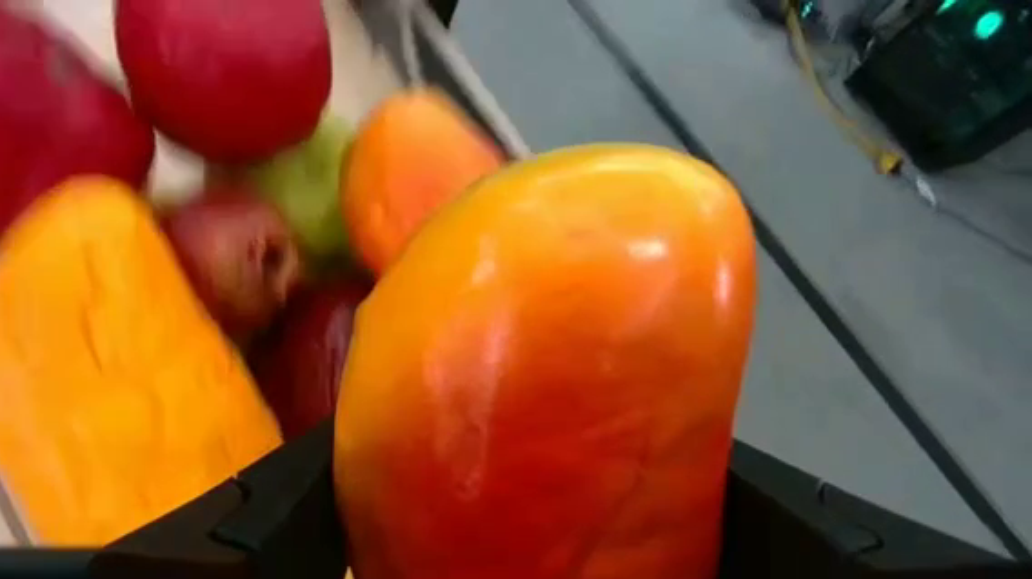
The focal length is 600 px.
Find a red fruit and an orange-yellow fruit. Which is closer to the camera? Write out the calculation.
Red fruit: at (222, 57), depth ≈ 16.1 cm
Orange-yellow fruit: at (120, 414), depth ≈ 12.8 cm
Compare the depths: 12.8 < 16.1
Answer: orange-yellow fruit
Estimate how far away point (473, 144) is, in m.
0.185
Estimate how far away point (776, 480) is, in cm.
7.5
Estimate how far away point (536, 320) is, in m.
0.066
